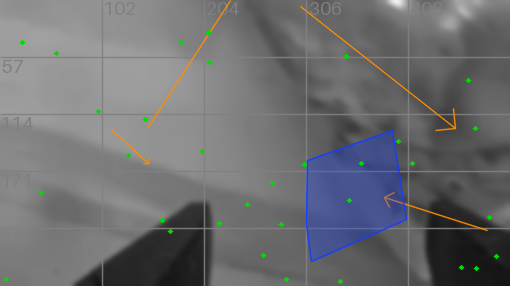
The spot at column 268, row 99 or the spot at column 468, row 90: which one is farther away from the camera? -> The spot at column 268, row 99
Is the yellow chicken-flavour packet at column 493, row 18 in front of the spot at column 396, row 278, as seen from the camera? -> Yes
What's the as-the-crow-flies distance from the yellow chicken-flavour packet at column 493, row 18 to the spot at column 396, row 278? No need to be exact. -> Around 68 millimetres
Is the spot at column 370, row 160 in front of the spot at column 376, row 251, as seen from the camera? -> Yes
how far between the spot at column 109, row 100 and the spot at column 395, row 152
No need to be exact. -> Around 85 millimetres
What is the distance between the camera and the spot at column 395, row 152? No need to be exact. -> Around 113 millimetres
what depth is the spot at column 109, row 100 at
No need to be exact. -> Around 162 millimetres
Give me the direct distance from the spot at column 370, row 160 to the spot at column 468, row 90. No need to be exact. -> Around 26 millimetres
